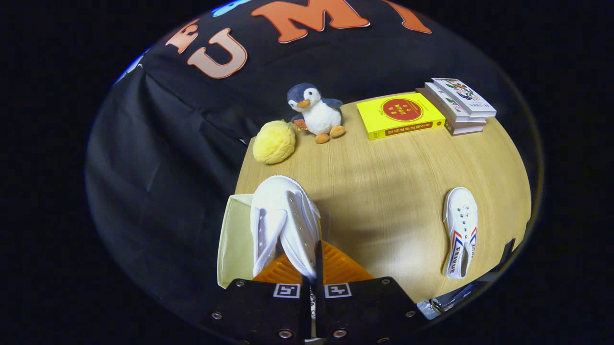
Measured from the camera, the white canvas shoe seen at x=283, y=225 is 121mm away.
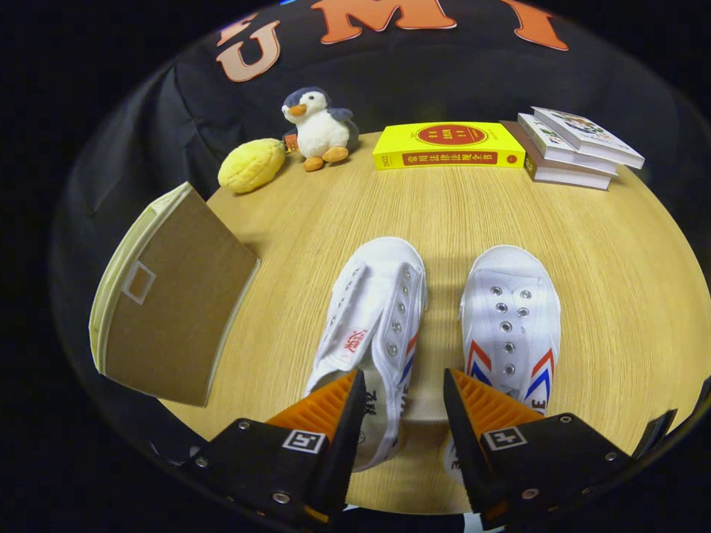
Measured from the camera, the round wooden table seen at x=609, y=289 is 152mm away.
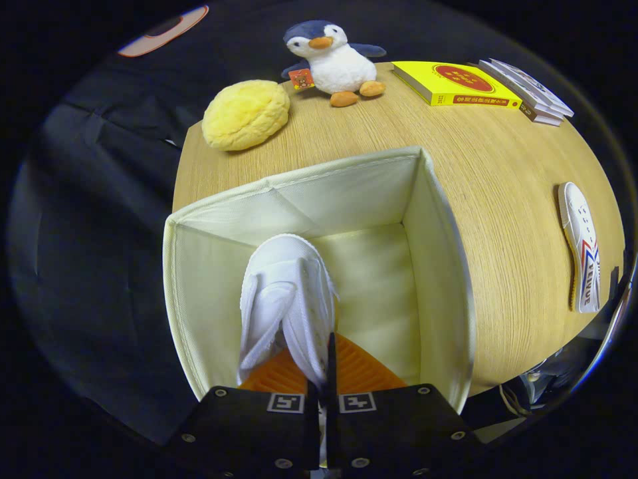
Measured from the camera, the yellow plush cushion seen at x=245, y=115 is 266mm away.
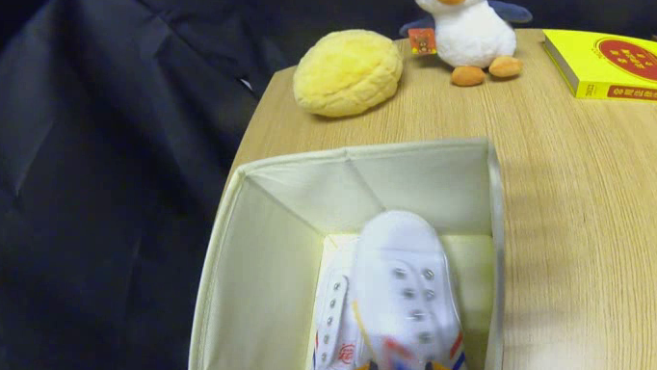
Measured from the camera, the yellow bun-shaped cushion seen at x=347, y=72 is 393mm away.
